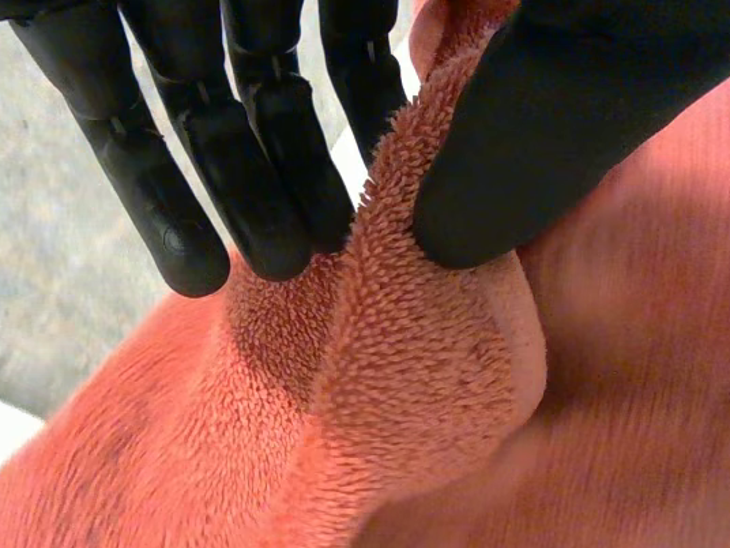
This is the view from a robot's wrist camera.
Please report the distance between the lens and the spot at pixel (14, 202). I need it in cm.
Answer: About 40.7 centimetres
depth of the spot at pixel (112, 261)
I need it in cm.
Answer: About 44.2 centimetres
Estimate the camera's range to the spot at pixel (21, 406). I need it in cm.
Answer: About 42.6 centimetres
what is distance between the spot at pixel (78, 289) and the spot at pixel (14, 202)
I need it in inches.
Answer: About 3.3 inches
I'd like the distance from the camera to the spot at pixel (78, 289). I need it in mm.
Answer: About 434 millimetres
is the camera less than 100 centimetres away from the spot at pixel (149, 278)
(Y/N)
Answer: Y
